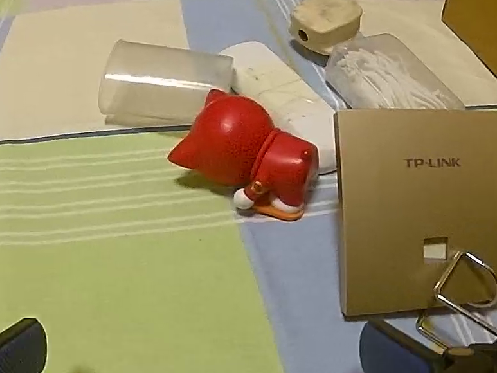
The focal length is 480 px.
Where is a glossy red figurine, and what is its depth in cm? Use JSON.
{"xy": [234, 145], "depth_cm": 22.7}
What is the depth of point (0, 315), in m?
0.20
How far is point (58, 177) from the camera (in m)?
0.25
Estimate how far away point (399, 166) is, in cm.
19.3
